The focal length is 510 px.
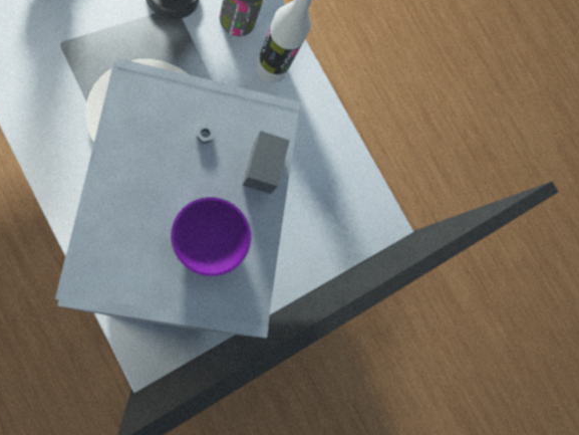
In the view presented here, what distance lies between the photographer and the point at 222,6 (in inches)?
43.99

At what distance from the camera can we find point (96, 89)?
1.043m

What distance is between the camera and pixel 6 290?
1670mm

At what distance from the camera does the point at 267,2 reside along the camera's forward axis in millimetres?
1219

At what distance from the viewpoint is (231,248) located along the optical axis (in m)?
0.495

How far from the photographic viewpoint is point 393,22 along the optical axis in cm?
230.6

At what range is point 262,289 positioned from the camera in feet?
1.641

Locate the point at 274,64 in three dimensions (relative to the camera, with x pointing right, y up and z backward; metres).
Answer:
(-0.034, 0.332, -1.102)

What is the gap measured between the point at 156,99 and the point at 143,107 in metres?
0.015

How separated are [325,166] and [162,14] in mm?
503

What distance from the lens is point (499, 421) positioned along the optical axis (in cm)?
204.5

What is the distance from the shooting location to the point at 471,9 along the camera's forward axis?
7.994 feet

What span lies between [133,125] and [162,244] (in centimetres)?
12.4

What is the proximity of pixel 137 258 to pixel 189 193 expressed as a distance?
0.081 meters

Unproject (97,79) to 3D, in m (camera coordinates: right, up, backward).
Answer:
(-0.413, 0.295, -1.071)

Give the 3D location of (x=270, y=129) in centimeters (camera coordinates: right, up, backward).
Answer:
(-2.1, 9.4, -53.8)

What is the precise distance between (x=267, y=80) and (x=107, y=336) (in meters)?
0.657
